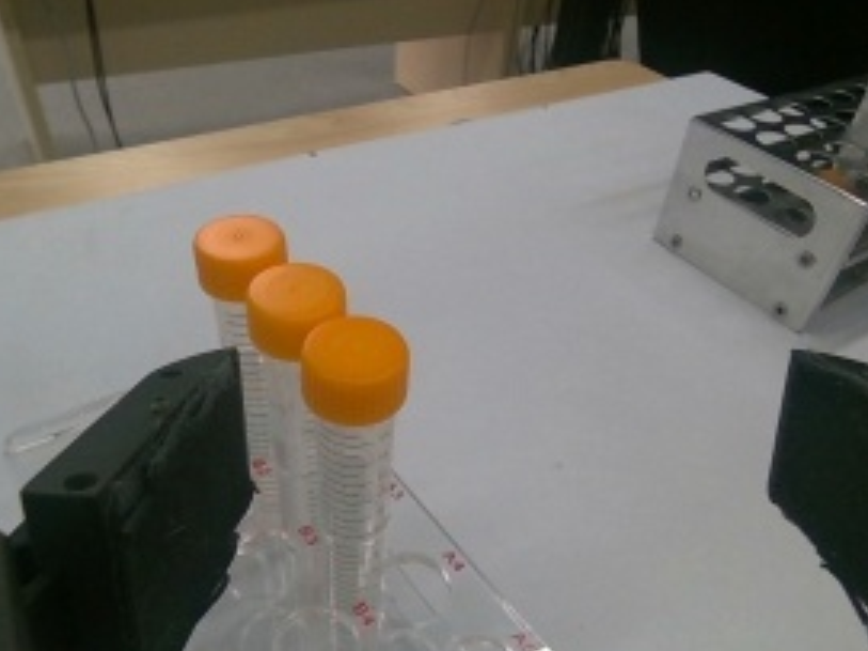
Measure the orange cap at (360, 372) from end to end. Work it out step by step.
Physical size ≈ 2.0 cm
Endpoints: (302, 372), (408, 372)
Size in pixels = 408 - 302 = 106 px
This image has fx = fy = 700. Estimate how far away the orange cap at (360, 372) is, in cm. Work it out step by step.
Depth = focal length × physical size / size in pixels = 700 × 2.0 / 106 = 13.2 cm
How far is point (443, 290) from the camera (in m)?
0.356
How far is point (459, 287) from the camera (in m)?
0.359
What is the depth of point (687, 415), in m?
0.301
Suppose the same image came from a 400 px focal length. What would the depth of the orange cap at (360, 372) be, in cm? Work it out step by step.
Depth = focal length × physical size / size in pixels = 400 × 2.0 / 106 = 7.5 cm
